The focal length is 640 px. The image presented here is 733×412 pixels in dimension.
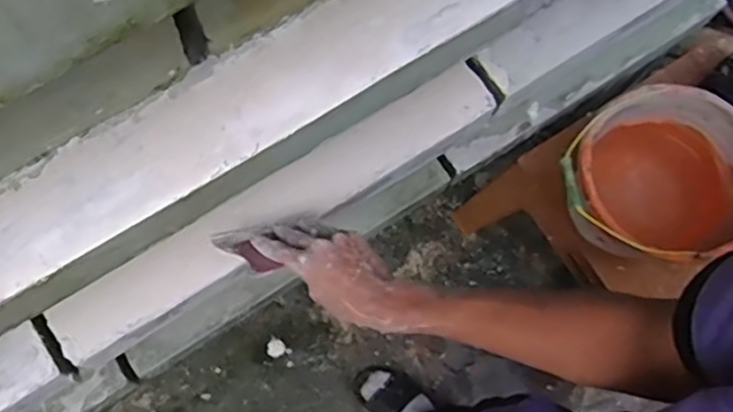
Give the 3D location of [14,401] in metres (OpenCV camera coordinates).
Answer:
(-0.394, 0.219, 0.686)

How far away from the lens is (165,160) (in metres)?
0.486

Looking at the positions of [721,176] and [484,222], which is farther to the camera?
[484,222]

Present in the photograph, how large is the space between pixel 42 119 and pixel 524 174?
34.66 inches

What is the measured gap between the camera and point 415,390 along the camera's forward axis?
1.465 meters

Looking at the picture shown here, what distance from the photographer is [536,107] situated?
1.131 meters

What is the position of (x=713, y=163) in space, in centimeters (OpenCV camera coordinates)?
(54.9, -6.6, 105.9)

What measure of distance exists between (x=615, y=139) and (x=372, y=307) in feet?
2.375

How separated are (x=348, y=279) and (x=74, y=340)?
1.125ft

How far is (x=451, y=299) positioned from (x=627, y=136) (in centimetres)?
70.8

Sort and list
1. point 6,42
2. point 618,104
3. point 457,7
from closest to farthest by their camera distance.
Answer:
point 6,42
point 457,7
point 618,104

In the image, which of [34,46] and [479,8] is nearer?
[34,46]

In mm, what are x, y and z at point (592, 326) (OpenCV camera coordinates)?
(175, 94, 504)

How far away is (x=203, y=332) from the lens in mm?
1008

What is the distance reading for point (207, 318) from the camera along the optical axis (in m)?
1.011

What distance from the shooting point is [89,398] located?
0.954m

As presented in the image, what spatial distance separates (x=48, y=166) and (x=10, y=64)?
0.244 m

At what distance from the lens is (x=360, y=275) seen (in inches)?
24.04

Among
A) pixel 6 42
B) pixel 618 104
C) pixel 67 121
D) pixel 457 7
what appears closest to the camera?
pixel 6 42

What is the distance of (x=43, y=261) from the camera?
460 mm

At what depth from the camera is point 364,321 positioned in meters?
0.607

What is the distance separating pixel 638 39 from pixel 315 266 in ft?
2.592

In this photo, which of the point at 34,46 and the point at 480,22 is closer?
the point at 34,46
